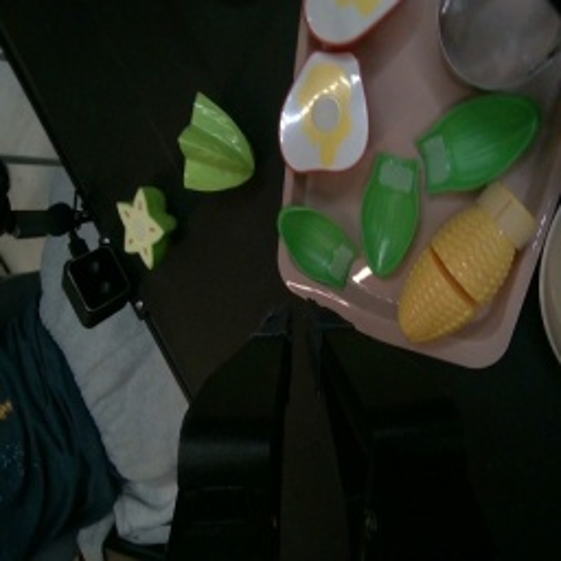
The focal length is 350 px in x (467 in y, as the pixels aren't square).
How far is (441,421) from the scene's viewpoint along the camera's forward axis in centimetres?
7.2

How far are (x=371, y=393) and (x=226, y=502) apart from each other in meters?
0.04

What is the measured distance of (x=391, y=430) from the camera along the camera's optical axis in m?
0.07

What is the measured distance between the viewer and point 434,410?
2.87 inches

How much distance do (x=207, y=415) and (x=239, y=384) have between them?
0.01 m

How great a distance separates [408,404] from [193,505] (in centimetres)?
4.8

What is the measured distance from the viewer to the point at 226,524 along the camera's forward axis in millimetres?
67

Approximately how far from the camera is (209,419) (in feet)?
0.24

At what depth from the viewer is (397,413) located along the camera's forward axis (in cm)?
7.3

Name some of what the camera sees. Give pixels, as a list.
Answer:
- carrot [461,268]

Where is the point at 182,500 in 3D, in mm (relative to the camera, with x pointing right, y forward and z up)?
(-20, 70, -34)

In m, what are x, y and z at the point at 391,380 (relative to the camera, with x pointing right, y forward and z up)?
(0.027, 0.083, -0.018)

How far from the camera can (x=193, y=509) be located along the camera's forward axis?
6.9cm

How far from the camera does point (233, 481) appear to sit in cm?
7.0
